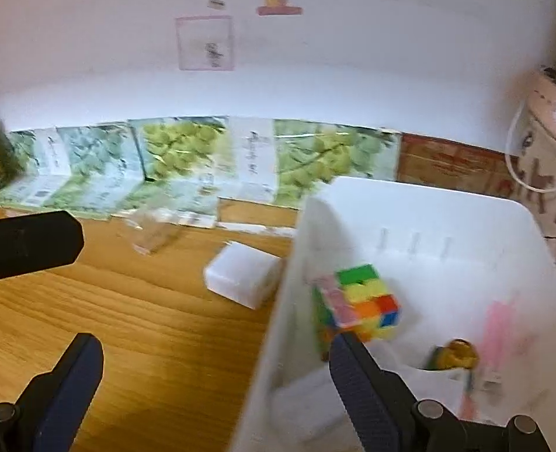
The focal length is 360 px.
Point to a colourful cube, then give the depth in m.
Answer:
(358, 305), 0.267 m

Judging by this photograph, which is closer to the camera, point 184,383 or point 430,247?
point 184,383

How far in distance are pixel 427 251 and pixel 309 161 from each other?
0.19m

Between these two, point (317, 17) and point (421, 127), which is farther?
point (421, 127)

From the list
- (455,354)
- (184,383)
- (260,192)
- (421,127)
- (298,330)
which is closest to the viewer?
(455,354)

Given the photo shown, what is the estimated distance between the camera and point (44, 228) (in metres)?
0.10

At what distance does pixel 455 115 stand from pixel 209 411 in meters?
0.40

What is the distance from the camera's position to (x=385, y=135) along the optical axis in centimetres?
41.1

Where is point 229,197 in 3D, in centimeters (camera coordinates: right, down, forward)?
(-6.5, -3.9, 48.5)

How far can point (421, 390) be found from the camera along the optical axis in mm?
214

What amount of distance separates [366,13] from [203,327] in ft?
1.20

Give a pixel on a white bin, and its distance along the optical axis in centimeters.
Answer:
(416, 190), 34.0 centimeters

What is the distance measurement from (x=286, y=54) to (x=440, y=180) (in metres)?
0.24

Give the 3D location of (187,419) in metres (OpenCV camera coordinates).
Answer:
(-0.066, 0.150, 0.246)

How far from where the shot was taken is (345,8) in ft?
1.11

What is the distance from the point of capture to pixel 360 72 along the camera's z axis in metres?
0.38

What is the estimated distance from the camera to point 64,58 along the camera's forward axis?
16.76 inches

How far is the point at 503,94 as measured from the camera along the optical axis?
1.136 ft

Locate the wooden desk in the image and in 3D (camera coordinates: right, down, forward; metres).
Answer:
(154, 354), at (-0.107, 0.114, 0.292)

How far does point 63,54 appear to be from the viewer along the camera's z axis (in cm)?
42.1

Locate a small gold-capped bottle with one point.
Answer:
(455, 354)

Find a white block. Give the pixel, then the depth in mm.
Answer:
[241,274], 330 mm
